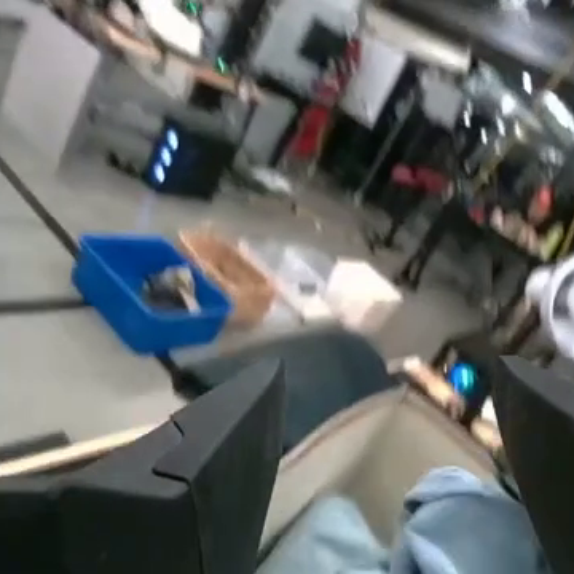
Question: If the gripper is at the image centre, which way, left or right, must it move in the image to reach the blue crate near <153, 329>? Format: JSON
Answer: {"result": "left"}

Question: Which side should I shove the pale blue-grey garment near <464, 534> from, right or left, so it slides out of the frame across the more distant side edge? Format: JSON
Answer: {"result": "right"}

